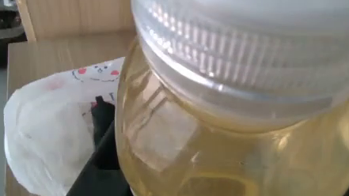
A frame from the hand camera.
depth to the surface at (30, 185): 33.3 cm
camera depth of the surface at (101, 36): 75.4 cm
depth to the surface at (51, 138): 35.8 cm
the surface at (51, 155) compared to the surface at (61, 67), nearer: the surface at (51, 155)
the surface at (52, 184) camera distance: 32.9 cm
range to the surface at (46, 118): 36.2 cm
